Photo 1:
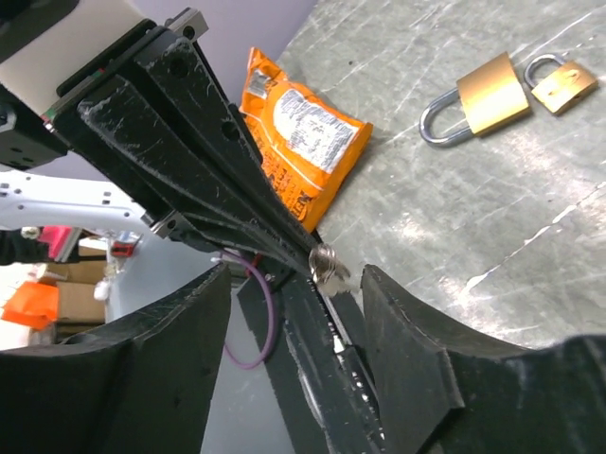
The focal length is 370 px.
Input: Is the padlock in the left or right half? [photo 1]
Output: Right
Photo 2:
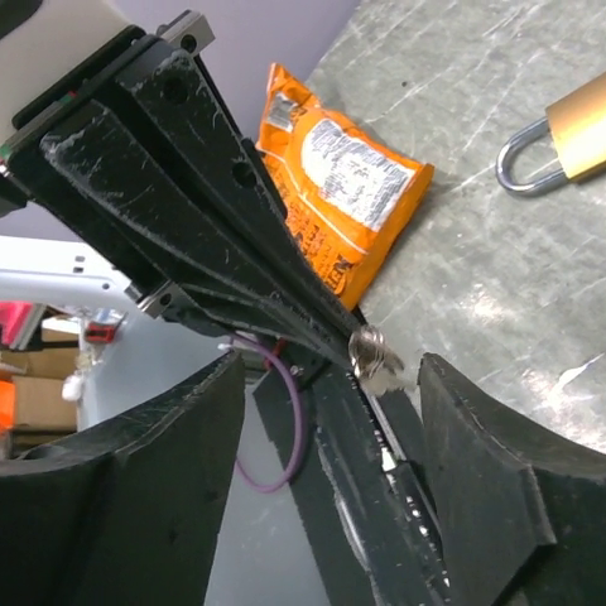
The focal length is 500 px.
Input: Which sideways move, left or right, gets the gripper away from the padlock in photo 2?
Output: Left
